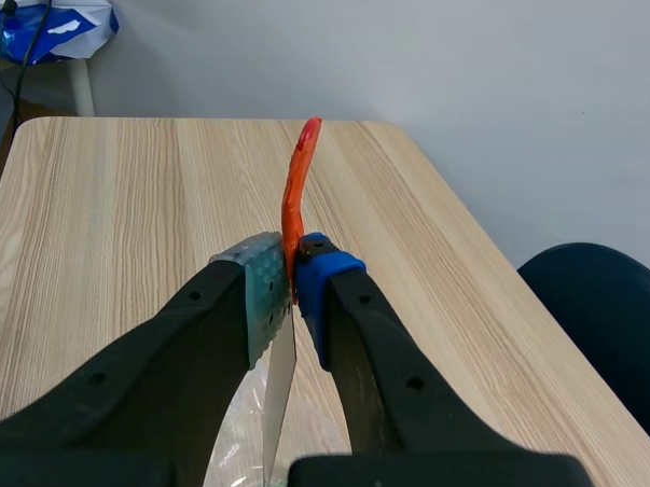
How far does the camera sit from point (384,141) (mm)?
It's roughly 716 millimetres from the lens.
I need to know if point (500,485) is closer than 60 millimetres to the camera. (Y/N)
Y
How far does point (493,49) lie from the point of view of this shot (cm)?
Close to 64.0 centimetres.
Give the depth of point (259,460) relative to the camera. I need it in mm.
It's about 328 millimetres away.
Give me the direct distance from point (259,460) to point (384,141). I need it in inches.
About 21.2 inches.
